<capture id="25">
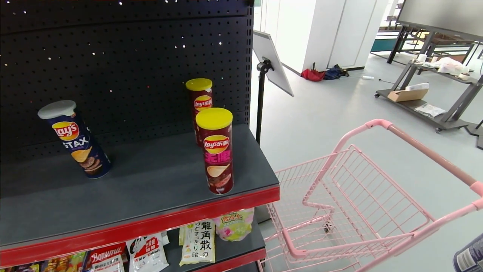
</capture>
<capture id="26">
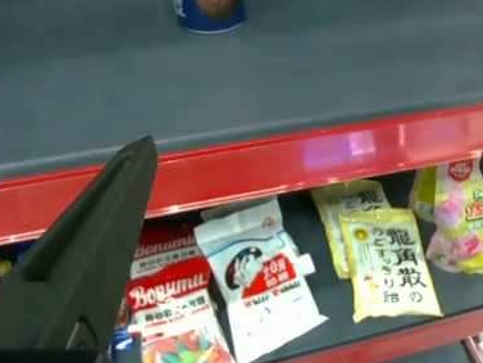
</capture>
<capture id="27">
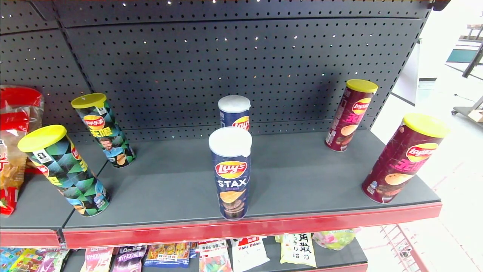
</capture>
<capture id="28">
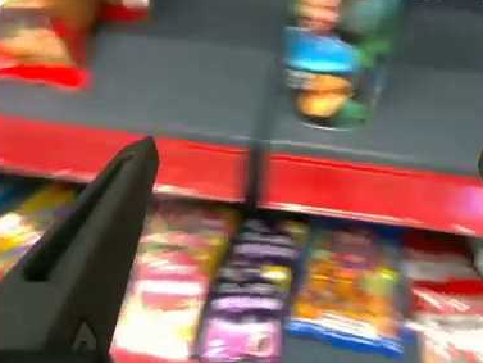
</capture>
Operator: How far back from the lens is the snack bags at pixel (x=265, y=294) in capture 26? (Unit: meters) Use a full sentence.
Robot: In camera coordinates, the snack bags at pixel (x=265, y=294) in capture 26 has a depth of 0.620 meters.
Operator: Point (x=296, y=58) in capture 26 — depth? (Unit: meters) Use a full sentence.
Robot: The camera sees point (x=296, y=58) in capture 26 at a depth of 0.348 meters.
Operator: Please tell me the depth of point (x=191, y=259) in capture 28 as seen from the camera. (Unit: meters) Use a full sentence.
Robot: As far as I can tell, point (x=191, y=259) in capture 28 is 0.674 meters from the camera.
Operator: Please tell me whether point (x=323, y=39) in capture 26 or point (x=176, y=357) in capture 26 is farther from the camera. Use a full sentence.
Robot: Of point (x=323, y=39) in capture 26 and point (x=176, y=357) in capture 26, the camera is farther from point (x=176, y=357) in capture 26.
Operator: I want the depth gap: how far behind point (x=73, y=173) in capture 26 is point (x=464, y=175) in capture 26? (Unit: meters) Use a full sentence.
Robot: The range offset of point (x=464, y=175) in capture 26 beyond point (x=73, y=173) in capture 26 is 0.287 meters.
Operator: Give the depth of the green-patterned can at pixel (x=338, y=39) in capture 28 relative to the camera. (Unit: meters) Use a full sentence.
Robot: The distance between the camera and the green-patterned can at pixel (x=338, y=39) in capture 28 comes out to 0.260 meters.
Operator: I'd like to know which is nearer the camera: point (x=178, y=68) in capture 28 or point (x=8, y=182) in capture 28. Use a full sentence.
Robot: When point (x=178, y=68) in capture 28 and point (x=8, y=182) in capture 28 are compared by distance to the camera, the closer is point (x=178, y=68) in capture 28.
